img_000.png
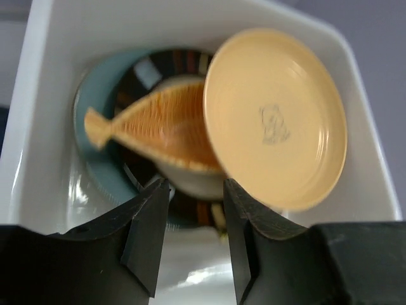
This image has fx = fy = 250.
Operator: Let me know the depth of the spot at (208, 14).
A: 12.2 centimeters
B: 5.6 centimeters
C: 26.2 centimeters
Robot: C
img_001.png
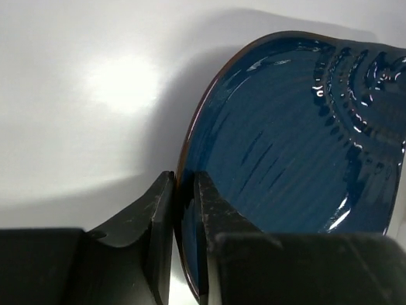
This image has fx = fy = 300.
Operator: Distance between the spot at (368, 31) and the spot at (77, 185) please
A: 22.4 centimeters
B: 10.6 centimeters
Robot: A
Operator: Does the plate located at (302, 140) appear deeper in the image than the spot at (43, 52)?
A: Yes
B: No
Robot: A
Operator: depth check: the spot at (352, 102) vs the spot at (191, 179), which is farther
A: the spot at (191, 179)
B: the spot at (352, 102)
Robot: B
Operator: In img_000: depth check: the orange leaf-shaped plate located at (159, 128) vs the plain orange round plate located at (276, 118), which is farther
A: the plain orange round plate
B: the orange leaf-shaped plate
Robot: A
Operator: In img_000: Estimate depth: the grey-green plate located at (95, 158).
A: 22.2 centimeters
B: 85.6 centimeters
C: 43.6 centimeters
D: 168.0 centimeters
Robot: A
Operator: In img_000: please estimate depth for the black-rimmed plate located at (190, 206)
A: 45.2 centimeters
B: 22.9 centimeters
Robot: B
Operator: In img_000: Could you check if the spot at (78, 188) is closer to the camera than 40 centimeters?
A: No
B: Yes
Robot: B
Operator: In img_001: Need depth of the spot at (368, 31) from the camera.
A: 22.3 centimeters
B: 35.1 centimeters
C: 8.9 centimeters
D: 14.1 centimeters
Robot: A
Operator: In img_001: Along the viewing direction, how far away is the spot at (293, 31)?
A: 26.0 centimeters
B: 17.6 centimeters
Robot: B
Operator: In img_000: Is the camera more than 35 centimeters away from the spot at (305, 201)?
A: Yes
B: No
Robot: B
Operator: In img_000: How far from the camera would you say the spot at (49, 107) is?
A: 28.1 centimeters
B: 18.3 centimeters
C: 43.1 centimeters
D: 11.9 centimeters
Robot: B
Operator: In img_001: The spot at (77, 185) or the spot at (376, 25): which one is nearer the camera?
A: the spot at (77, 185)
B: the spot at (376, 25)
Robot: A
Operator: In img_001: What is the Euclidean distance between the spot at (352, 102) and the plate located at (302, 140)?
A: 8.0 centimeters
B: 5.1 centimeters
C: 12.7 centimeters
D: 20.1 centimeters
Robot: B
